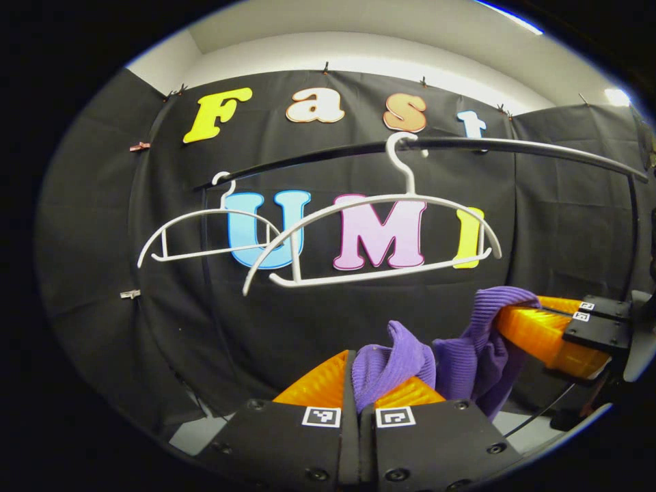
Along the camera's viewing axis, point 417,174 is 31.8 inches out.
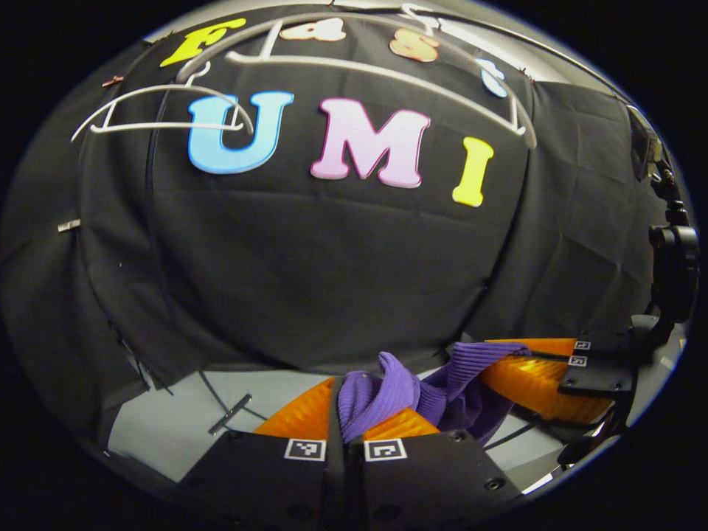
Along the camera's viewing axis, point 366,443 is 2.6 inches out.
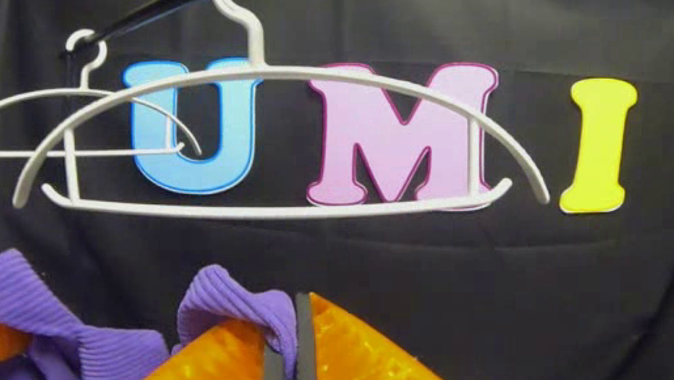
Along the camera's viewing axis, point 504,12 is 26.9 inches out.
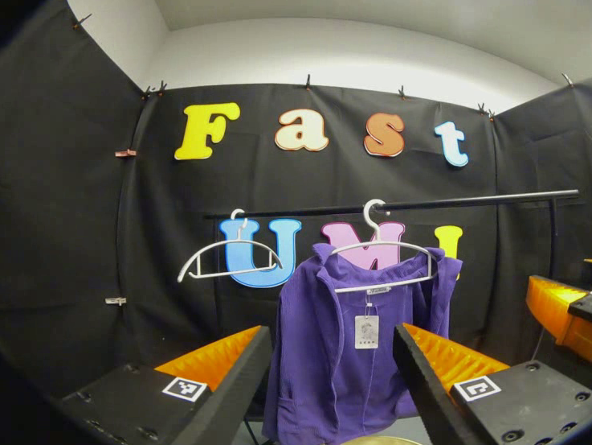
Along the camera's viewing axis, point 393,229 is 41.9 inches out.
